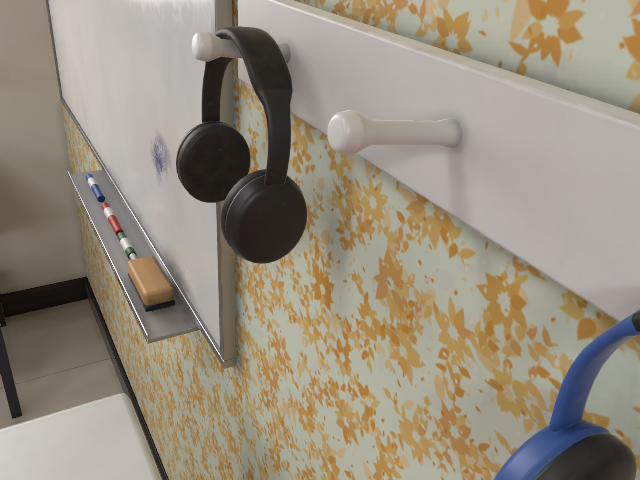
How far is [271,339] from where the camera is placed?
74.1 cm

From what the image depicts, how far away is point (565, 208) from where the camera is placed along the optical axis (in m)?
0.295

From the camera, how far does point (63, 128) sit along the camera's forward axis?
7.122 ft

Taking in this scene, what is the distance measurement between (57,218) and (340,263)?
2038 mm

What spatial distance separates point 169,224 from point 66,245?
5.071ft

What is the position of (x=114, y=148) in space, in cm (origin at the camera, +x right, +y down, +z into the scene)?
(-45.1, -20.1, 132.4)

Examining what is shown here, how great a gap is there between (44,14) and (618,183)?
212.6 cm

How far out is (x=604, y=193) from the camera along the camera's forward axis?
0.902 feet

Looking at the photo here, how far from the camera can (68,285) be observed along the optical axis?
96.05 inches

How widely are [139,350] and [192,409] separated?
506 mm

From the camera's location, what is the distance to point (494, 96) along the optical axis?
322 millimetres

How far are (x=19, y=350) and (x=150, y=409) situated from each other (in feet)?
2.679

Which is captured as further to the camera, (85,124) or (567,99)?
(85,124)

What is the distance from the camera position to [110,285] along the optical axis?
75.31 inches

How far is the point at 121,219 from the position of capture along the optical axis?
1.267 metres

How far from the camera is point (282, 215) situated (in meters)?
0.495

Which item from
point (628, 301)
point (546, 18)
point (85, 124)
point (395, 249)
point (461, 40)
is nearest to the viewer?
point (628, 301)

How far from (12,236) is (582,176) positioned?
2347mm

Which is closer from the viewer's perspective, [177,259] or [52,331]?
[177,259]

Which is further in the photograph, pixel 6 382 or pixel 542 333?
pixel 6 382

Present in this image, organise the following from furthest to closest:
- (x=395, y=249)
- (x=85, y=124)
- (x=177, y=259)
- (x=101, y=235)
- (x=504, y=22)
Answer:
1. (x=85, y=124)
2. (x=101, y=235)
3. (x=177, y=259)
4. (x=395, y=249)
5. (x=504, y=22)

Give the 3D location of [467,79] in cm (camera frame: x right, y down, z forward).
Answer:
(8.2, -9.0, 33.7)

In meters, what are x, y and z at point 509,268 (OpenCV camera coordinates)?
(0.114, 0.017, 0.363)
